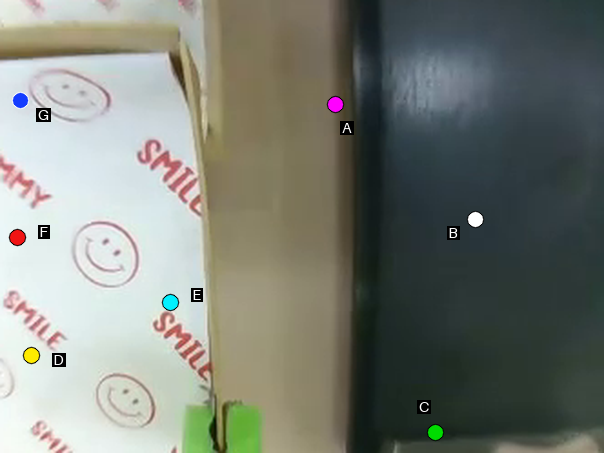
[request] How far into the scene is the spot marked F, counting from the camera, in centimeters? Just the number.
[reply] 14
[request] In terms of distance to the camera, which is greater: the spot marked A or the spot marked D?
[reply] spot marked A
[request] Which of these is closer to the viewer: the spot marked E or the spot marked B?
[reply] spot marked E
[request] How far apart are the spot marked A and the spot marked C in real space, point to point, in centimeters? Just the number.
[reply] 22
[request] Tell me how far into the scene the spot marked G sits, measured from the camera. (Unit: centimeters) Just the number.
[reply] 13
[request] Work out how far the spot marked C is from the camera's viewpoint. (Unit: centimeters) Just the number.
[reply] 42
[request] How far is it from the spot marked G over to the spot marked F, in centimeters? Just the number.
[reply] 3
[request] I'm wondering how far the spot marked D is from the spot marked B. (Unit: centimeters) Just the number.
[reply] 28
